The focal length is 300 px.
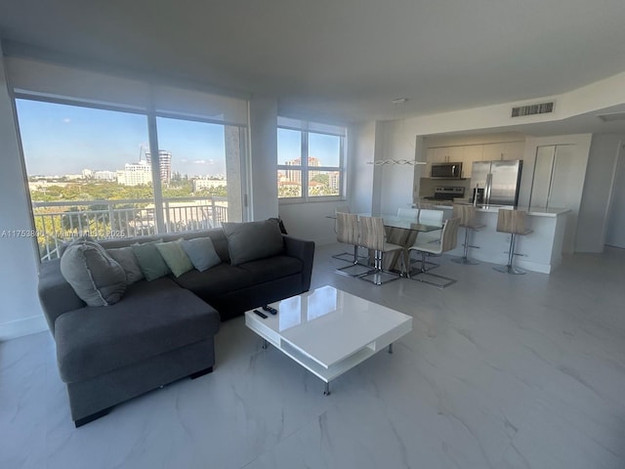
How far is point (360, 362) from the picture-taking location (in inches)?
79.8

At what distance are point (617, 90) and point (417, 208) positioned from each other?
260cm

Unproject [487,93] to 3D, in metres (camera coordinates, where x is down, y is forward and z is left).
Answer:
(-1.91, 4.06, -2.37)

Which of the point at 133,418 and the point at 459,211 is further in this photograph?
the point at 459,211

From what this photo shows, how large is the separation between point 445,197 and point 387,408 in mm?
6450

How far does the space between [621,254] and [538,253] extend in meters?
2.57

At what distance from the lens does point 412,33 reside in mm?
2434

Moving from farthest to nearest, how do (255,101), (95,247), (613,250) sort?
1. (613,250)
2. (255,101)
3. (95,247)

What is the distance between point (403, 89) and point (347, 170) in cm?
259

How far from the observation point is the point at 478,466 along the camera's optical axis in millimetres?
1427

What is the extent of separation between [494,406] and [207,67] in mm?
3892

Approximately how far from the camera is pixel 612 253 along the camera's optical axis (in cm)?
566

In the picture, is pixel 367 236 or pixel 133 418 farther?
pixel 367 236

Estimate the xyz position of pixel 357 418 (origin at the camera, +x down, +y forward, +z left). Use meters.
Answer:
(1.05, 1.71, -0.26)

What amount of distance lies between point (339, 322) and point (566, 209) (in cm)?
462

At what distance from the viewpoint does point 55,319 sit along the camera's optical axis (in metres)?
2.04

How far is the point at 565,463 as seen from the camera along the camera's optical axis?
144 centimetres

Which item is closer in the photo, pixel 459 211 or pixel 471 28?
pixel 471 28

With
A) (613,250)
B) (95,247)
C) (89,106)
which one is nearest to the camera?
(95,247)

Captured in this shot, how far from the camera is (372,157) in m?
6.18

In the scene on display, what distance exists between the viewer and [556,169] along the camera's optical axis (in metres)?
5.56

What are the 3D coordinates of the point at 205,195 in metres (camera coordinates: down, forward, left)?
(-0.58, 4.52, 1.61)

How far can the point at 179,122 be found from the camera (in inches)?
152
